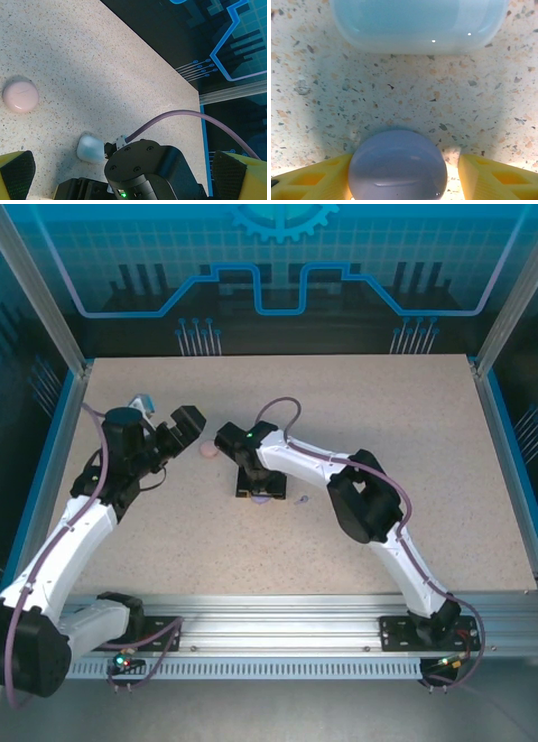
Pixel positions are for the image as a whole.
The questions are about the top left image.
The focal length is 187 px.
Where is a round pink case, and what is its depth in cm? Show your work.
Position in the image: (20, 94)
Endpoints: (21, 81), (21, 112)
Apparent span = 112 - 81 = 31 px
Actual span ≈ 4.7 cm
Distance = focal length × actual span / apparent span = 187 × 4.7 / 31 = 28.4 cm
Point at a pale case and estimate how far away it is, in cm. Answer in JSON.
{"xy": [91, 148], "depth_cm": 33.7}
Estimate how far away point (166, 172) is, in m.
0.14
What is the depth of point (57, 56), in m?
0.36
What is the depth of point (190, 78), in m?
0.80
